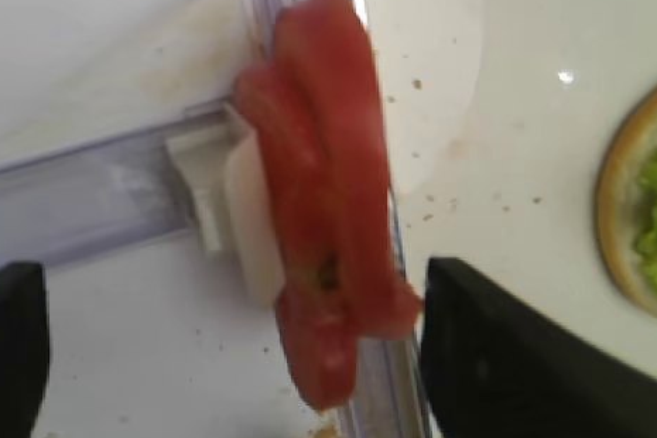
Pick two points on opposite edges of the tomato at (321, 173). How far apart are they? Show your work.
Real span ≈ 8.2 cm
Edges: (290, 8), (355, 345)
Span in the image = √((355 - 290)² + (345 - 8)²) = 343 px
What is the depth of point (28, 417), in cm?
11.0
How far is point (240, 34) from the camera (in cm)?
19.7
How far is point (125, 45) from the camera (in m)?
0.192
